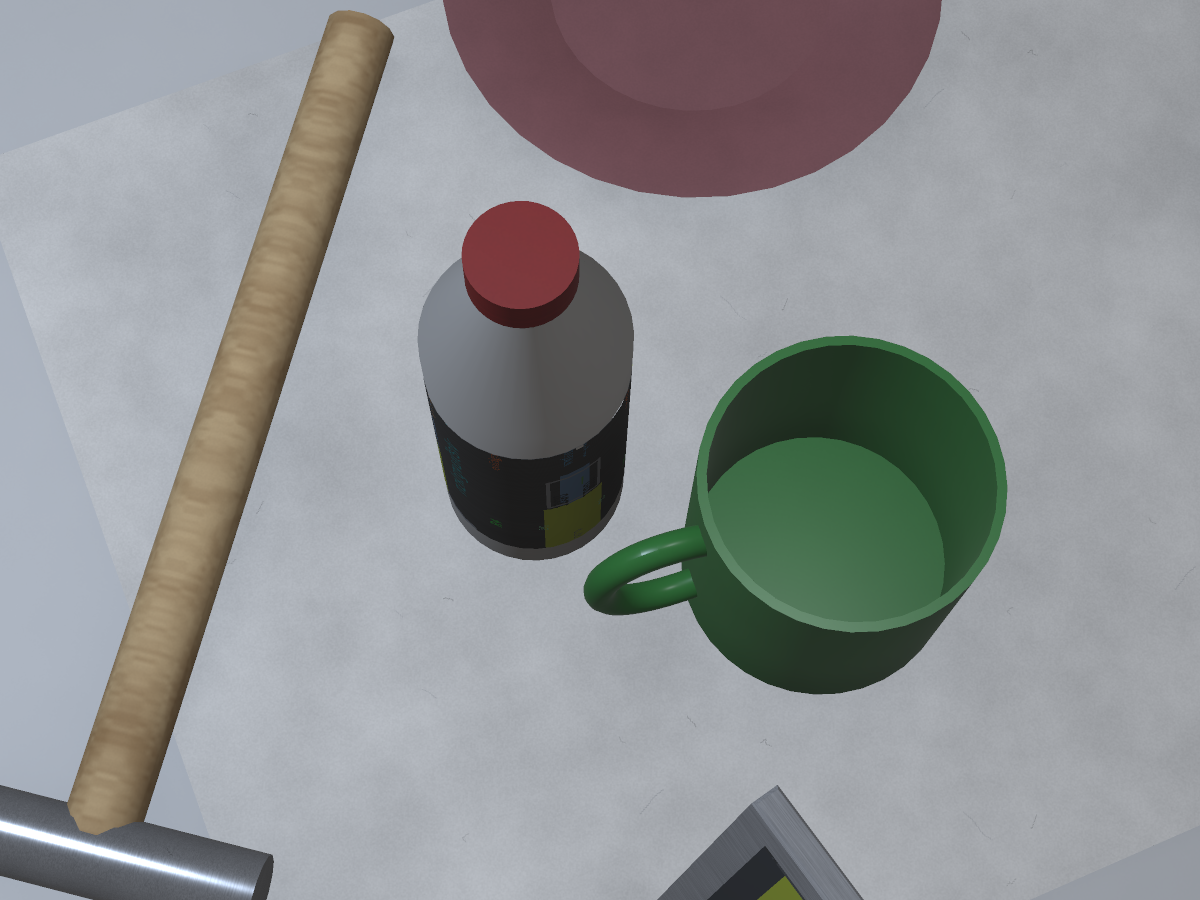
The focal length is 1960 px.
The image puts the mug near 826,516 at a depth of 665 mm.
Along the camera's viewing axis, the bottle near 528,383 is 526 mm out.
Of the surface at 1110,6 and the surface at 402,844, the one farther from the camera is the surface at 1110,6.
